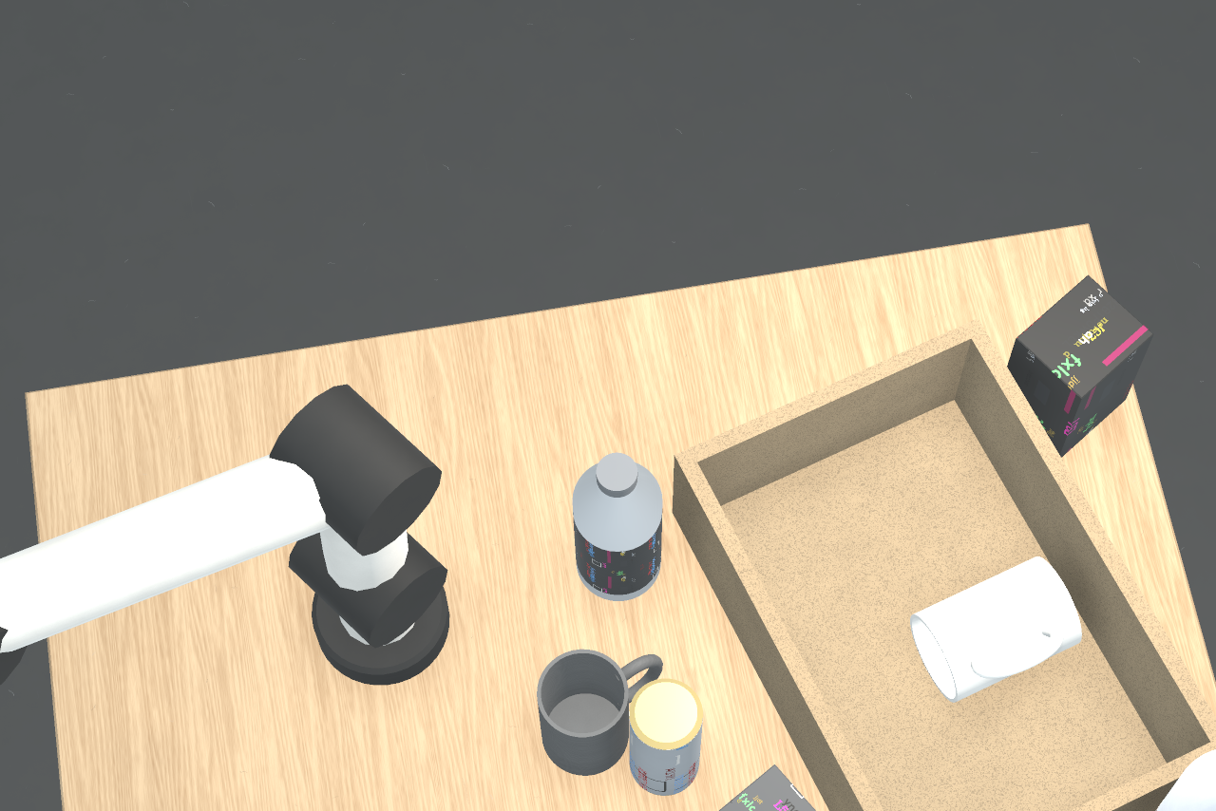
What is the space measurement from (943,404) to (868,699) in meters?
0.257

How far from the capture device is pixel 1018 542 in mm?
2050

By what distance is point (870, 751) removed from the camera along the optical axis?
1.984 meters

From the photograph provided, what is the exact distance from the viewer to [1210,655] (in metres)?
2.680

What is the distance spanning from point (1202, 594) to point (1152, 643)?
2.766 ft

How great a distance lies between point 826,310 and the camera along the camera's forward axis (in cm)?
213.6

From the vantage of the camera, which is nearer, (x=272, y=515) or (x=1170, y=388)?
(x=272, y=515)

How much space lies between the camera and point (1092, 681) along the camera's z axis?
2004 millimetres

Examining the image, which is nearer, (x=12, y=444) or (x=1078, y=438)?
(x=1078, y=438)

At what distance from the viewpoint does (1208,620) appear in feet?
8.843

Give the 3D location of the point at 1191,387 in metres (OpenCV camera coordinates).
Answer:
(0.628, -0.019, 2.800)

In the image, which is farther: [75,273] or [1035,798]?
[75,273]

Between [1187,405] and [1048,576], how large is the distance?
2.914 feet

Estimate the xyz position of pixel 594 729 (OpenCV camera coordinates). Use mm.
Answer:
(-11, 248, 1992)

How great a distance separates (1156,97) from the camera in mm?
2944

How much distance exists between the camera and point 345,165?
291.9 cm

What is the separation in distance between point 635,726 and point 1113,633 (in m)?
0.383
